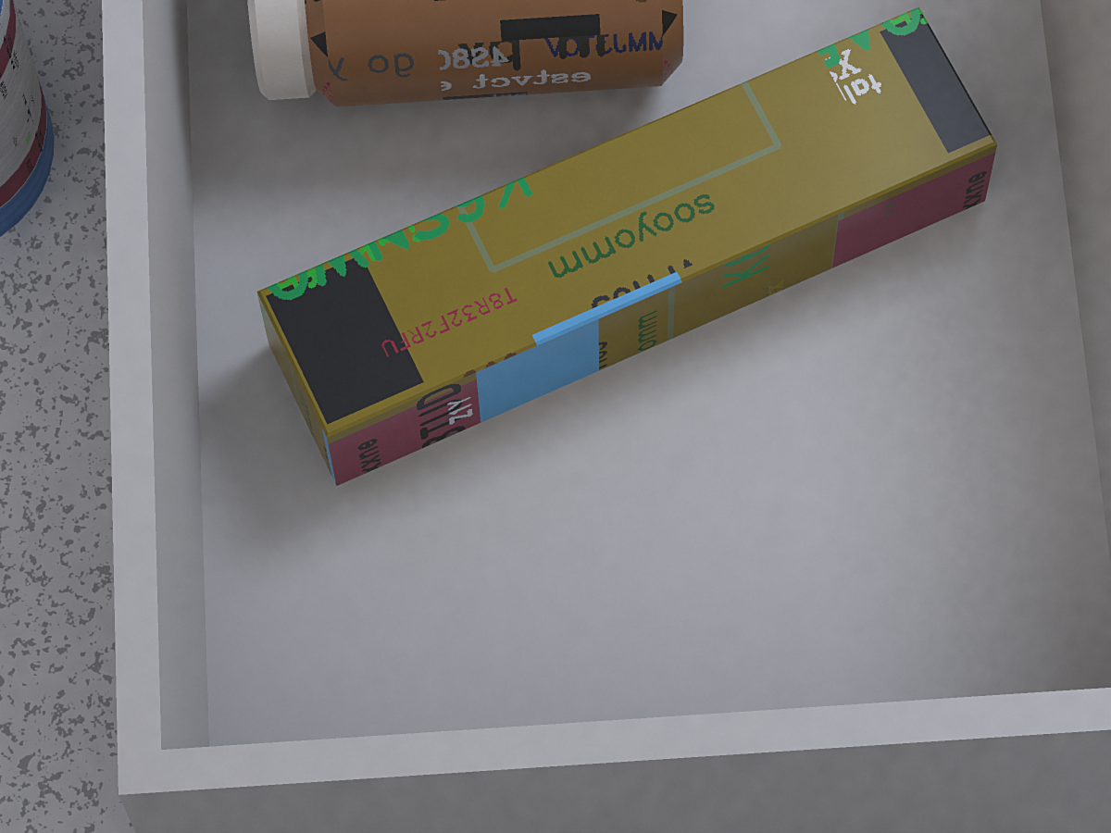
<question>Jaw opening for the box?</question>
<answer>2.2 inches.</answer>
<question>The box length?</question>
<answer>7.8 inches.</answer>
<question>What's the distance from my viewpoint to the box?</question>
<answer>38.8 inches.</answer>
